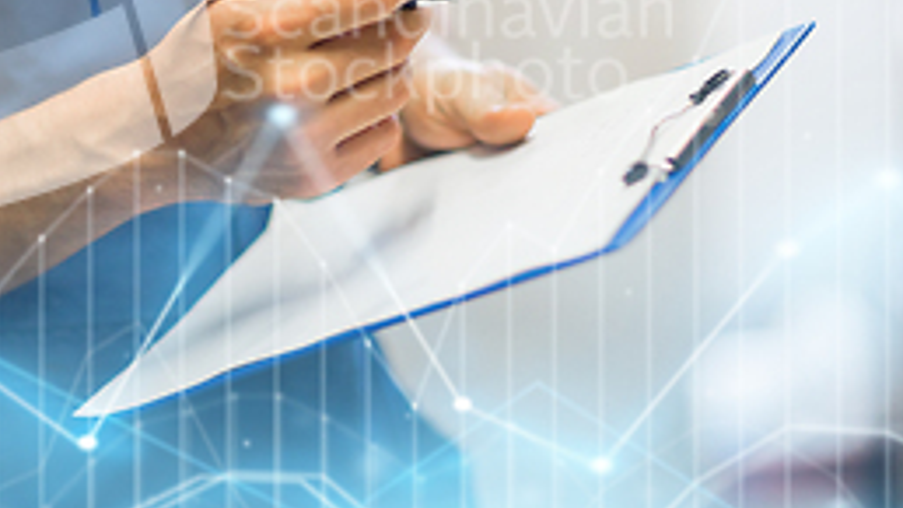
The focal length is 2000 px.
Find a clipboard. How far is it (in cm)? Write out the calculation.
Pixel: (456, 229)
Endpoints: (78, 411), (806, 33)
Span in the image = sqrt((806 - 78)^2 + (411 - 33)^2) = 820 px
True span: about 33.6 cm
Depth = focal length * true span / span in the image = 2000 * 33.6 / 820 = 82.0 cm
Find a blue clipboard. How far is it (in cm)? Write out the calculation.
Pixel: (624, 232)
Endpoints: (127, 408), (806, 36)
Span in the image = sqrt((806 - 127)^2 + (408 - 36)^2) = 774 px
True span: about 29.9 cm
Depth = focal length * true span / span in the image = 2000 * 29.9 / 774 = 77.3 cm
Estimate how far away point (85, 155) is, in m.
0.868
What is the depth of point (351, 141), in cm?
88.0
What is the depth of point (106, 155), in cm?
86.7
